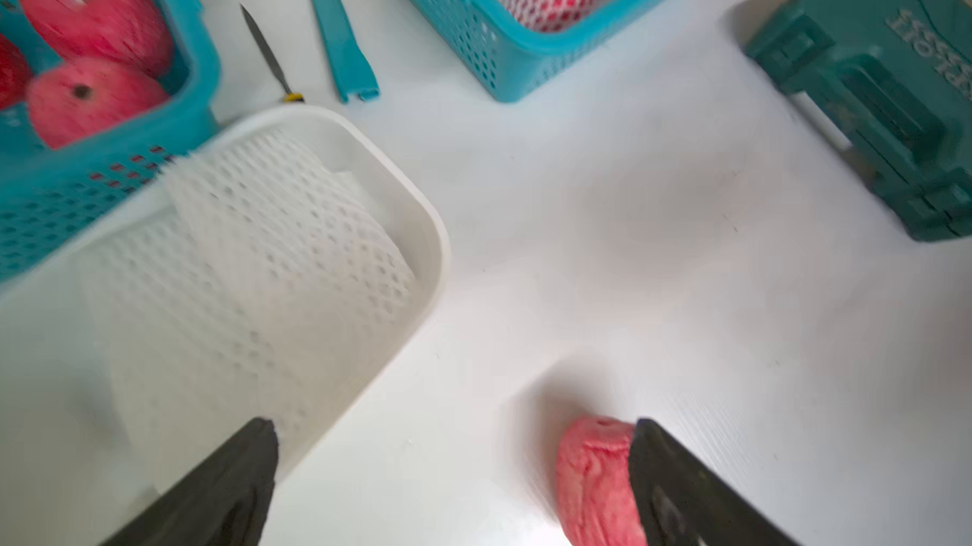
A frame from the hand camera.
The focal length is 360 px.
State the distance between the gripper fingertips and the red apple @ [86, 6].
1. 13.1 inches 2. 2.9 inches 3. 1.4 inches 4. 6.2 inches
1
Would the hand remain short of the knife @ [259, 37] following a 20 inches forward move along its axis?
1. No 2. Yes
1
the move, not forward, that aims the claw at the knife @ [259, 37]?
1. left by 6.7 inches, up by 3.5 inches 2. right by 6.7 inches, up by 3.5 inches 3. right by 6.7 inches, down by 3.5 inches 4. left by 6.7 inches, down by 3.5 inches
1
